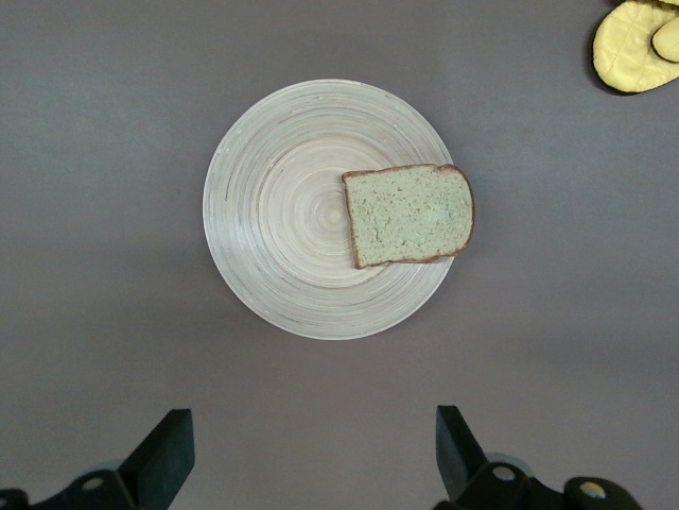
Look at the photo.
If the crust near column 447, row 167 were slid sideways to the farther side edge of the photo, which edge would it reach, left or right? left
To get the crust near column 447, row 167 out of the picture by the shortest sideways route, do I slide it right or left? right
